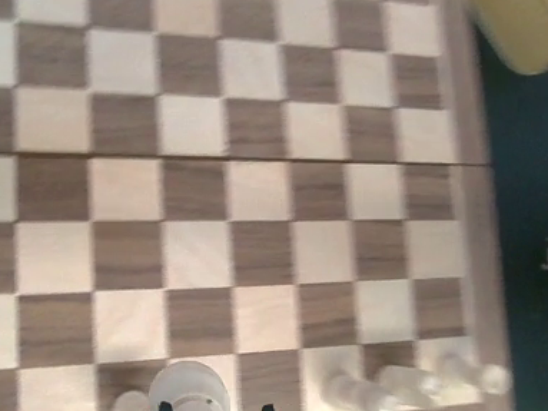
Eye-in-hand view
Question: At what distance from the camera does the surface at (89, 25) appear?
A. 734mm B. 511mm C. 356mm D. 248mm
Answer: D.

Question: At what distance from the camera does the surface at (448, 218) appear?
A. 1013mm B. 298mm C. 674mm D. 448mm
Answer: B.

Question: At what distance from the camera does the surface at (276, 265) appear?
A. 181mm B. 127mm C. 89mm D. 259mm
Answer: D.

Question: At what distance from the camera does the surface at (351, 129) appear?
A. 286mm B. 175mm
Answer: A.

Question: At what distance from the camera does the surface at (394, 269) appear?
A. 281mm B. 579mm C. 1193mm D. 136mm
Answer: A.

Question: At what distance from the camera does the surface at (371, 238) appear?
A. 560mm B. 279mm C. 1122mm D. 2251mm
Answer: B.

